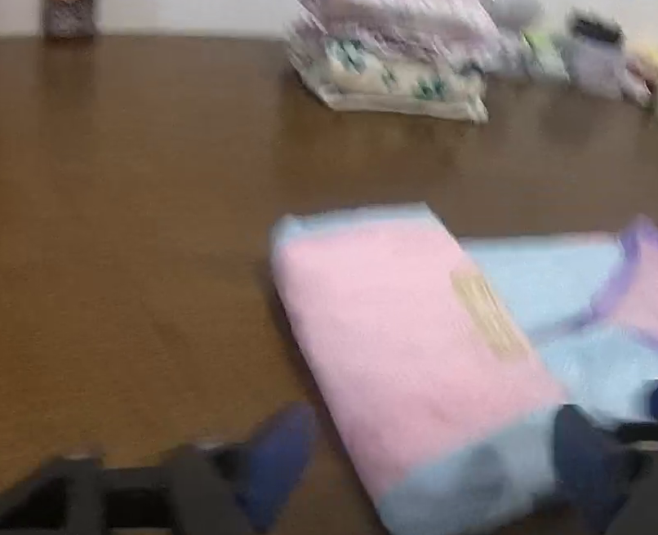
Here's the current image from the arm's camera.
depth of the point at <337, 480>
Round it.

Around 20 cm

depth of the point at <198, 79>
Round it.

Around 51 cm

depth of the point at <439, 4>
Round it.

Around 47 cm

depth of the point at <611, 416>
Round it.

Around 23 cm

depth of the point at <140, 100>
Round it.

Around 45 cm

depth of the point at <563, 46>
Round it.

Around 76 cm

